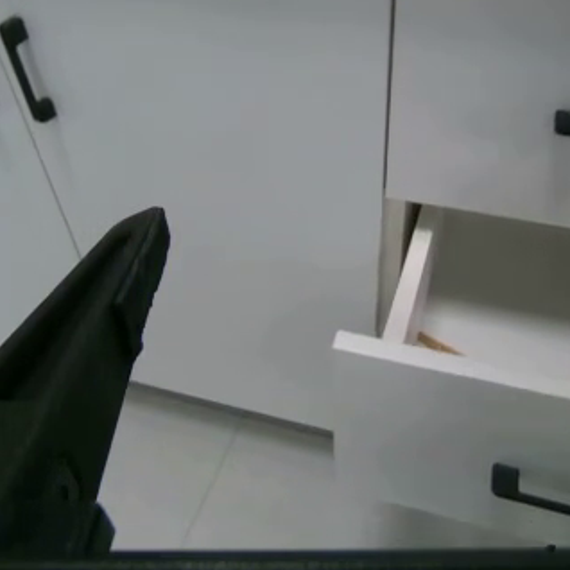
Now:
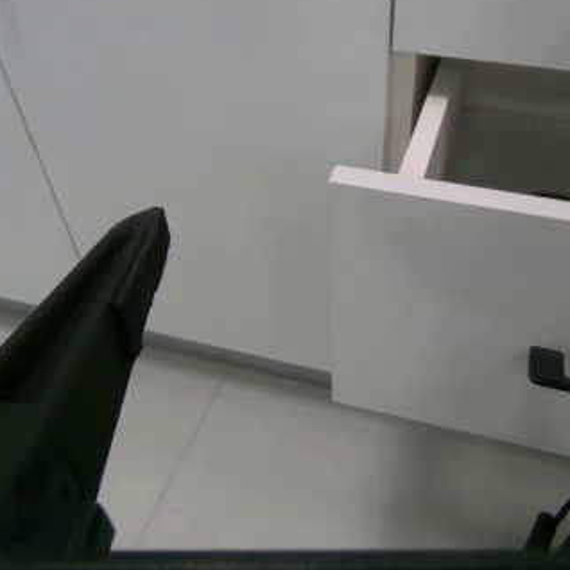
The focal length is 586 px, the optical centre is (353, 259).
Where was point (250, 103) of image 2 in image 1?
[266, 228]
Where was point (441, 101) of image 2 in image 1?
[427, 238]
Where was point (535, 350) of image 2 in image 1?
[496, 466]
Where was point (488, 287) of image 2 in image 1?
[459, 425]
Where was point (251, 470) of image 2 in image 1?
[263, 516]
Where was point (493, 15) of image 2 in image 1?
[469, 180]
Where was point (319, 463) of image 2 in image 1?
[323, 510]
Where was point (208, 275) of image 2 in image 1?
[226, 352]
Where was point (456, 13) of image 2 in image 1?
[438, 177]
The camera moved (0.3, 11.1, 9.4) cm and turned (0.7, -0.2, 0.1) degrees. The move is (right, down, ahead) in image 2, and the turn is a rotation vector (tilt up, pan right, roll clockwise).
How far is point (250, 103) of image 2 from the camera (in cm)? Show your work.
Same point in image 1: (266, 228)
Lens distortion: small
With the camera's turn undone = (266, 228) rotated by (-0.7, 0.2, -0.1) degrees = (268, 235)
Parallax in y = 235 - 103 = 132 px
Pixels from centre = 235 - 259 = -24 px
Depth = (focal length * move down - pixels from centre * move ahead) / parallax = (586 * 11.1 - (-24) * 9.4) / 132 = (6504.6 - (-225.6)) / 132 = 6730.2 / 132 = 51.0 cm
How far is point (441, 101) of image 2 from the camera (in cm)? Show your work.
Same point in image 1: (427, 238)
Lens distortion: small
With the camera's turn undone = (427, 238) rotated by (-0.7, 0.2, -0.1) degrees = (429, 245)
Parallax in y = 245 - 101 = 144 px
Pixels from centre = 245 - 259 = -14 px
Depth = (focal length * move down - pixels from centre * move ahead) / parallax = (586 * 11.1 - (-14) * 9.4) / 144 = (6504.6 - (-131.6)) / 144 = 6636.2 / 144 = 46.1 cm
